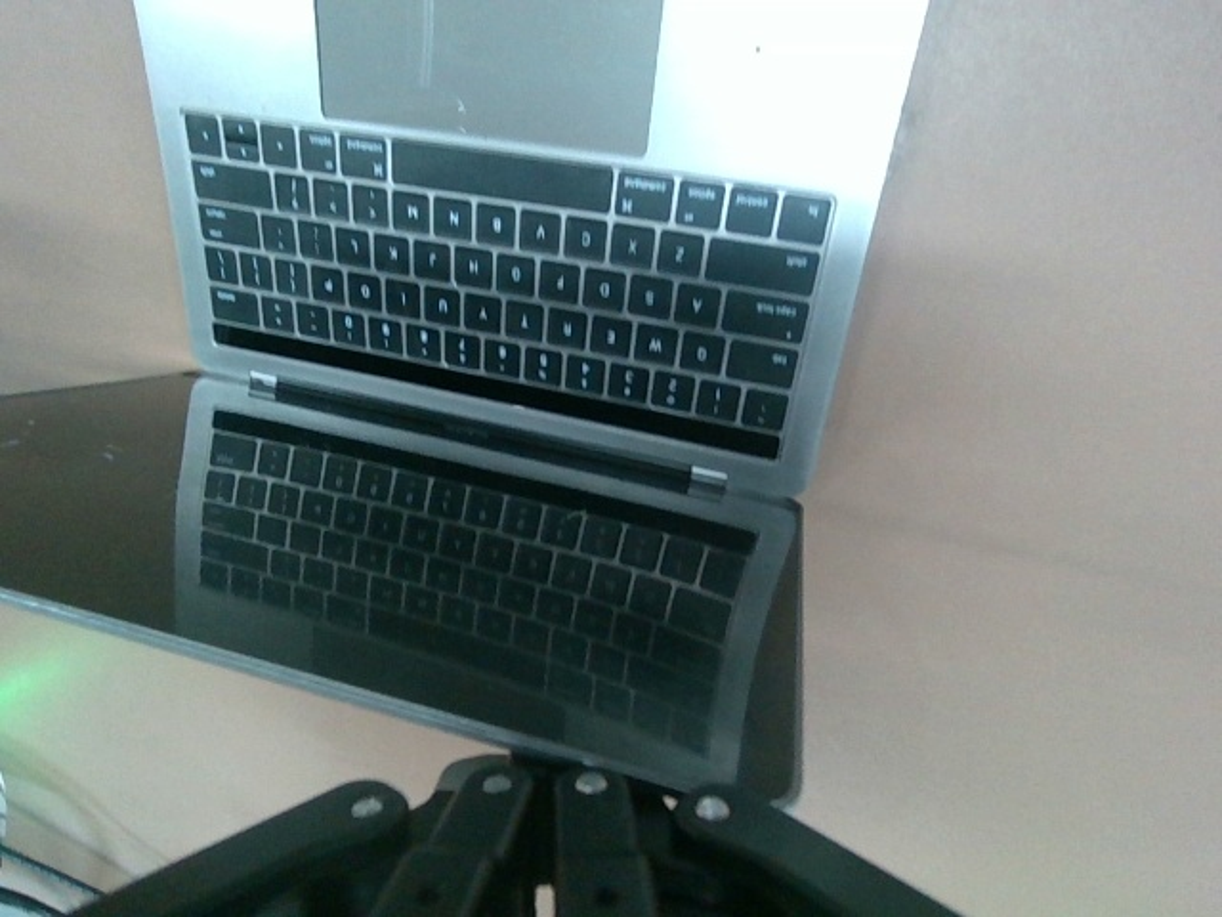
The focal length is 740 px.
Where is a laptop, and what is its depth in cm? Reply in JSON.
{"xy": [524, 256], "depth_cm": 29.6}
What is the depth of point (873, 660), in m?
0.338
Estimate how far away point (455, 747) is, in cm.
43.7
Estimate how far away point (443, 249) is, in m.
0.304
